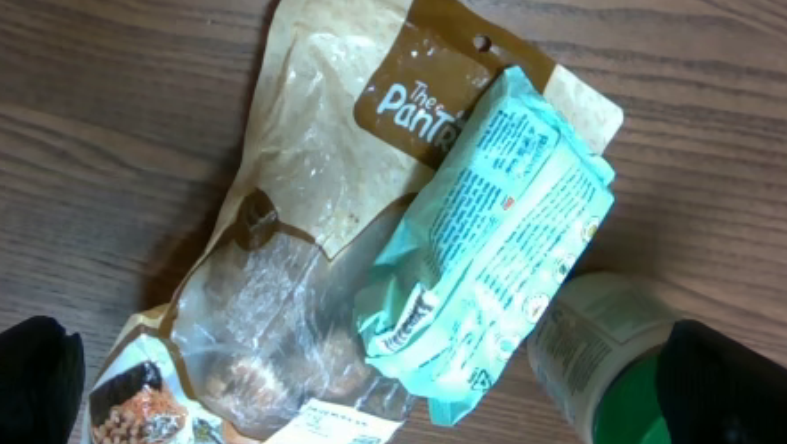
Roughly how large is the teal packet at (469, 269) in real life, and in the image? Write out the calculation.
Physical span ≈ 11.7 cm
Edge pixels: (397, 379), (567, 121)
Span in the image = √((567 − 397)² + (379 − 121)²) = 309 px
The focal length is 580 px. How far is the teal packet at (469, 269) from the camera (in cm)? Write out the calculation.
Distance = focal length × physical span / span in the image = 580 × 11.7 / 309 = 22.0 cm
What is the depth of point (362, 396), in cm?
23.4
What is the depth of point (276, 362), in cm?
22.4
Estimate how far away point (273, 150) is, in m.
0.205
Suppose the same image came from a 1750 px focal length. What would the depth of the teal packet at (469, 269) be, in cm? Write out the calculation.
Distance = focal length × physical span / span in the image = 1750 × 11.7 / 309 = 66.3 cm
